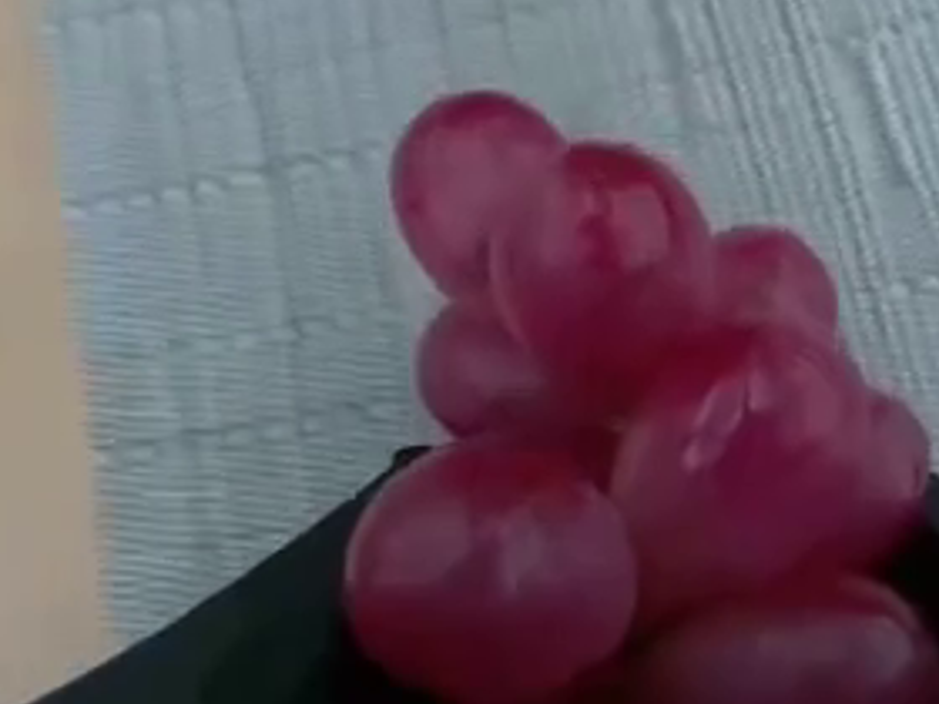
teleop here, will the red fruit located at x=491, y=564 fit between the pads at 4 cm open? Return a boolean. true
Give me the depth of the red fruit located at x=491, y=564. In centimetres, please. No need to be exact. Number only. 7
